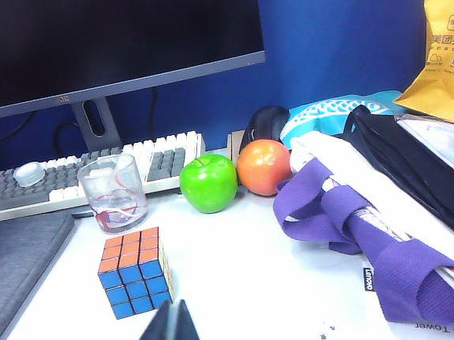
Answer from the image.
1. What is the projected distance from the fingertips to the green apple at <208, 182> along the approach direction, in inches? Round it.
About 13 in, forward only.
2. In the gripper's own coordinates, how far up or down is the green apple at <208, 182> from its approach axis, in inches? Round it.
It's 7 in down in the gripper's frame.
